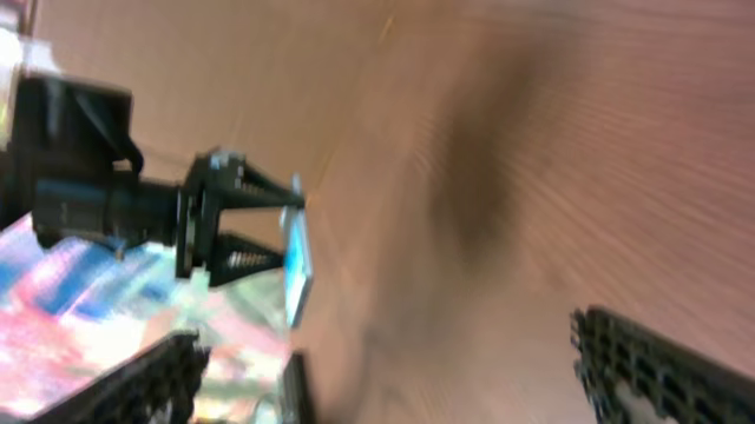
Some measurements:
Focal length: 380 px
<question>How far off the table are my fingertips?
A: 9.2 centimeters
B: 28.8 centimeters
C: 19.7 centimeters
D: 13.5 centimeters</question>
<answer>C</answer>
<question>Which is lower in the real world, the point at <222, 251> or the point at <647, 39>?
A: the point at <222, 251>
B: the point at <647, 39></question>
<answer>B</answer>
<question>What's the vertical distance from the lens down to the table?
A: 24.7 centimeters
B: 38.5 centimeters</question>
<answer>A</answer>
